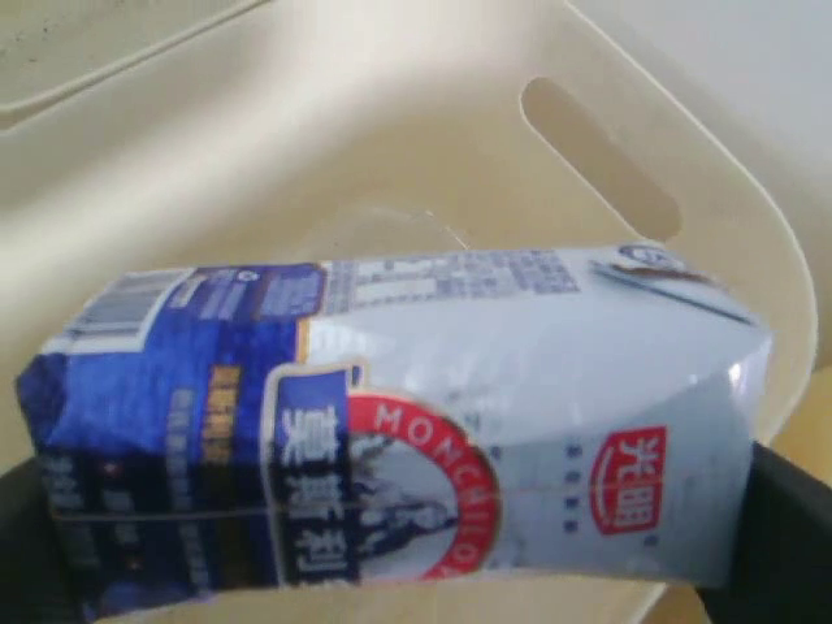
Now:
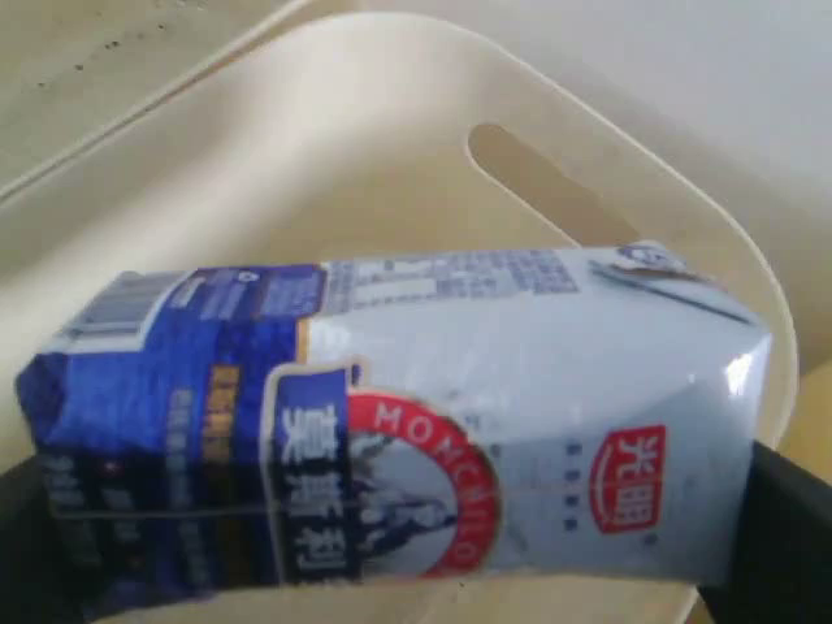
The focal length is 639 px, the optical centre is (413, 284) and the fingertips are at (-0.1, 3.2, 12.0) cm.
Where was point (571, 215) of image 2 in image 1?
[612, 180]
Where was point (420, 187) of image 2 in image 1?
[465, 137]
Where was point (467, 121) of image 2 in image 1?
[521, 74]
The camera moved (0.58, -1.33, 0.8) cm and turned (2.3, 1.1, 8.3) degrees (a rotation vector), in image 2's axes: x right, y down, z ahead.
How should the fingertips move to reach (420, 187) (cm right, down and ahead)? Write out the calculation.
Same point in image 1: (465, 137)
Lens distortion: small
Without the rotation = (465, 137) rotated by (-2.3, -1.1, -8.3) degrees = (433, 159)
Shift in y = 159 − 187 = -28 px
Pixels from centre = 159 − 284 = -125 px
Depth = (focal length × move down − pixels from centre × move ahead) ÷ shift = (639 × (-1.33) − (-125) × 0.8) ÷ (-28) = (-849.87 − (-100)) ÷ (-28) = -749.87 ÷ (-28) = 26.8 cm
Right of the camera = (x − centre x) × depth ÷ focal length = (420 − 413) × 26.8 ÷ 639 = 0.3 cm
Down from the camera = (y − centre y) × depth ÷ focal length = (187 − 284) × 26.8 ÷ 639 = -4.1 cm
From the fingertips = (right, down, depth) − fingertips = (0.3, -4.1, 26.8) − (-0.1, 3.2, 12.0) = (0.4, -7.3, 14.8) cm
Is that point where the fingertips would close? no
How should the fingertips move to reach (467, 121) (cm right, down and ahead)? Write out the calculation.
Same point in image 1: (521, 74)
Lens distortion: small
Without the rotation = (521, 74) rotated by (-2.3, -1.1, -8.3) degrees = (478, 90)
Shift in y = 90 − 121 = -31 px
Pixels from centre = 90 − 284 = -194 px
Depth = (focal length × move down − pixels from centre × move ahead) ÷ shift = (639 × (-1.33) − (-194) × 0.8) ÷ (-31) = (-849.87 − (-155.2)) ÷ (-31) = -694.67 ÷ (-31) = 22.4 cm
Right of the camera = (x − centre x) × depth ÷ focal length = (467 − 413) × 22.4 ÷ 639 = 1.9 cm
Down from the camera = (y − centre y) × depth ÷ focal length = (121 − 284) × 22.4 ÷ 639 = -5.7 cm
From the fingertips = (right, down, depth) − fingertips = (1.9, -5.7, 22.4) − (-0.1, 3.2, 12.0) = (2.0, -8.9, 10.4) cm
Is that point where the fingertips would close? no
